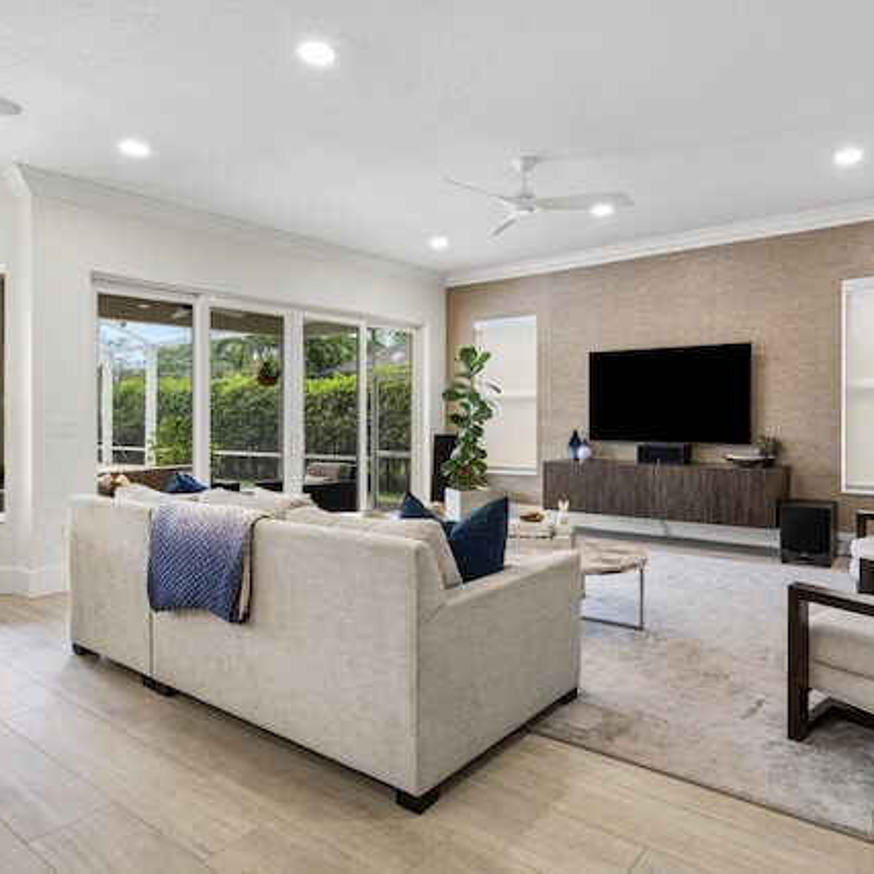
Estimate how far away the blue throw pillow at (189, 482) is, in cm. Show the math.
Opposite edges: (169, 481), (207, 488)
Real span: about 19.4 cm
Apparent span = sqrt((207 - 169)^2 + (488 - 481)^2) = 39 px
Focal length: about 660 px
Distance = focal length * real span / apparent span = 660 * 19.4 / 39 = 328.3 cm
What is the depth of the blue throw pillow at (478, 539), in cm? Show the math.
Opposite edges: (505, 497), (464, 582)
Real span: about 34.5 cm
Apparent span = sqrt((505 - 464)^2 + (582 - 497)^2) = 94 px
Distance = focal length * real span / apparent span = 660 * 34.5 / 94 = 242.2 cm
